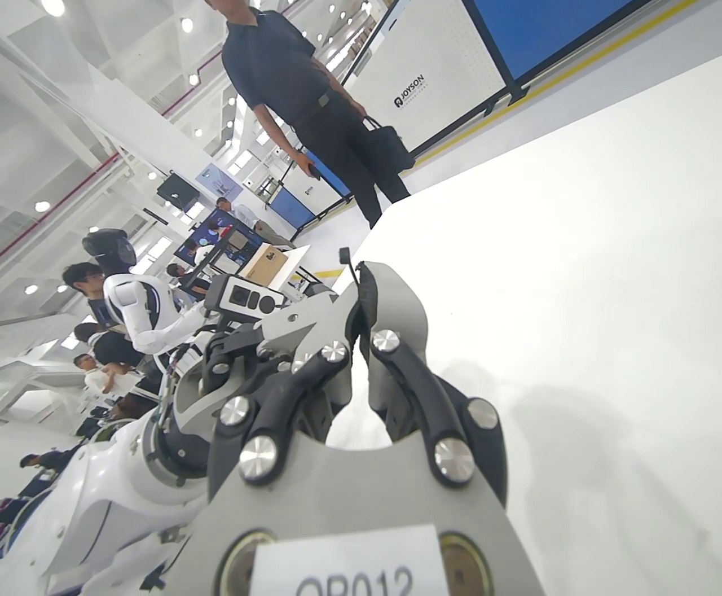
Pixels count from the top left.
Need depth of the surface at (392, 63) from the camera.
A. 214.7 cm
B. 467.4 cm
A. 214.7 cm
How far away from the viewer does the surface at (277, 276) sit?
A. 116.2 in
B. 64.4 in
B. 64.4 in
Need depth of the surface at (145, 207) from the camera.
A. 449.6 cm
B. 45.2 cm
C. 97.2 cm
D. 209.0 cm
A. 449.6 cm
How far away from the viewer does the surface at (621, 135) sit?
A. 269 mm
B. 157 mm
A. 269 mm
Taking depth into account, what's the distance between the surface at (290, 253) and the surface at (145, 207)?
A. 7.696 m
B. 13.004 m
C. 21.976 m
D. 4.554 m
D. 4.554 m
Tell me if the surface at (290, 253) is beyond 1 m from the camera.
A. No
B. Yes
B. Yes
